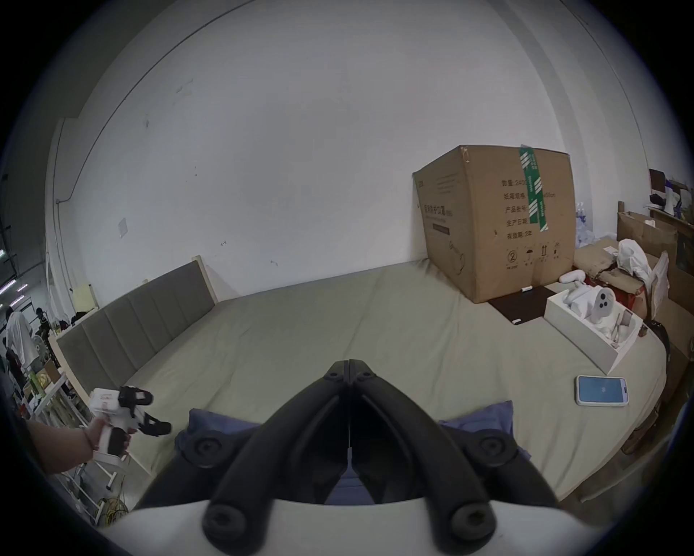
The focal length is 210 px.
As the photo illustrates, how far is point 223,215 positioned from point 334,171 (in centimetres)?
77.0

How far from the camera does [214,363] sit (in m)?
0.595

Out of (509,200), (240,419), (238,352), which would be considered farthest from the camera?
(238,352)

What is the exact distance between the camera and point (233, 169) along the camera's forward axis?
1049 mm

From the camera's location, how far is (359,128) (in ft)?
3.098

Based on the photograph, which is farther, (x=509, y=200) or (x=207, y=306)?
(x=207, y=306)

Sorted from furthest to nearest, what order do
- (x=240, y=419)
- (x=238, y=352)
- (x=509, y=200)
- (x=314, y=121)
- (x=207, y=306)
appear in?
(x=207, y=306), (x=314, y=121), (x=238, y=352), (x=509, y=200), (x=240, y=419)

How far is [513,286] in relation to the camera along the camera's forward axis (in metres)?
0.556

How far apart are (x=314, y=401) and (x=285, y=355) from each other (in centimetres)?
56.7

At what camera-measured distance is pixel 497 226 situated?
0.501 m

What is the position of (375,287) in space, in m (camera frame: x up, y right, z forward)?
(-0.040, 0.129, 0.914)

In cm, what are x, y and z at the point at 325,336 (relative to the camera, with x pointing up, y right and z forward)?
(-18.5, -6.7, 63.5)

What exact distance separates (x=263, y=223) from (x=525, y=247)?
51.11 inches

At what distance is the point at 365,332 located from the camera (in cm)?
60.8

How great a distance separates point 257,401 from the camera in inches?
16.26

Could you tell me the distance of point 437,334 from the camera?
508 millimetres

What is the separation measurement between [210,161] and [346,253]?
1.126 metres

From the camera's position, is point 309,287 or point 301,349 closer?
point 301,349

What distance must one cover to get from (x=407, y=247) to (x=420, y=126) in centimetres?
72.6

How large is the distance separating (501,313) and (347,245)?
0.871 m

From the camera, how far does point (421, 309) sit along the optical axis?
649mm

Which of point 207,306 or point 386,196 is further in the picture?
point 207,306

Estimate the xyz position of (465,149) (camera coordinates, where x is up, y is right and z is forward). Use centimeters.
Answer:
(36.3, 33.4, 44.1)
